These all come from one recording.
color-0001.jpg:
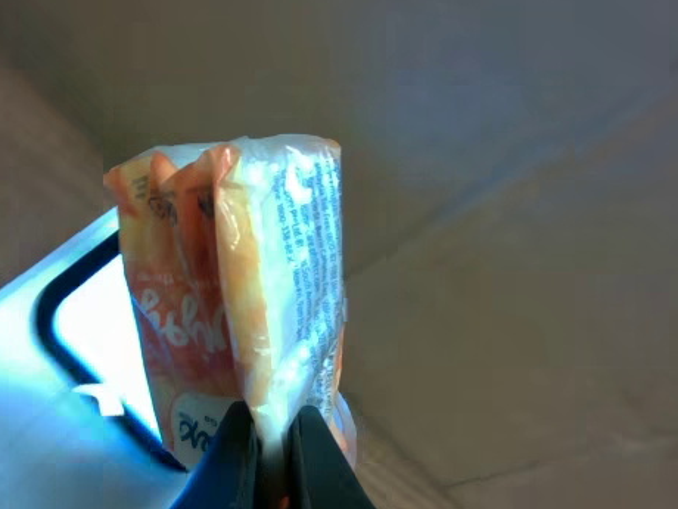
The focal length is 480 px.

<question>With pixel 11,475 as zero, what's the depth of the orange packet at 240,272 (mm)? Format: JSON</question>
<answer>{"answer_mm": -63}</answer>
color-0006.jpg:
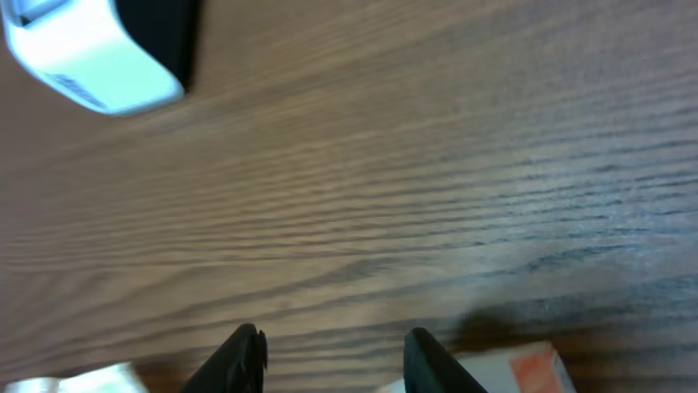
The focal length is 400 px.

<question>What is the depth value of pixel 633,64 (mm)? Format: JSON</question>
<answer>{"answer_mm": 134}</answer>
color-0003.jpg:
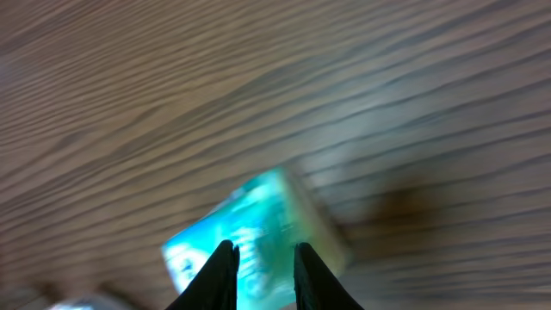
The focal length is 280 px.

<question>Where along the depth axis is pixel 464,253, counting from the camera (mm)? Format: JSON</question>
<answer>{"answer_mm": 117}</answer>
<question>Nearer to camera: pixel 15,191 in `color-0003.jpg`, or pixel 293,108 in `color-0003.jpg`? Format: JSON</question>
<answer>{"answer": "pixel 293,108 in `color-0003.jpg`"}</answer>
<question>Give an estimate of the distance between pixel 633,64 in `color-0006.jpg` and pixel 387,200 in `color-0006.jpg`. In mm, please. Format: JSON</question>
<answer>{"answer_mm": 96}</answer>
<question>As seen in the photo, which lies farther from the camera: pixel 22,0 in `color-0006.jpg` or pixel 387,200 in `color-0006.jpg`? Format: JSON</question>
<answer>{"answer": "pixel 22,0 in `color-0006.jpg`"}</answer>
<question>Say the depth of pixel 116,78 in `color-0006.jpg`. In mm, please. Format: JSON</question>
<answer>{"answer_mm": 231}</answer>
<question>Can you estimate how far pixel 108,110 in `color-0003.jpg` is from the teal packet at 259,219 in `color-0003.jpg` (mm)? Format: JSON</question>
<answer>{"answer_mm": 136}</answer>
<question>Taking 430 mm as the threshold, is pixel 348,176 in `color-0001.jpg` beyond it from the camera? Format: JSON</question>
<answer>{"answer": false}</answer>
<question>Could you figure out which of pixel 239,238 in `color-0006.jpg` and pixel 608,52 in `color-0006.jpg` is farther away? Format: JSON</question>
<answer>{"answer": "pixel 239,238 in `color-0006.jpg`"}</answer>
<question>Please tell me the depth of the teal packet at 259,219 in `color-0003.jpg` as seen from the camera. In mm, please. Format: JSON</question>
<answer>{"answer_mm": 124}</answer>
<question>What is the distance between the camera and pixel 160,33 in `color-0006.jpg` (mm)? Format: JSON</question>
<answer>{"answer_mm": 222}</answer>
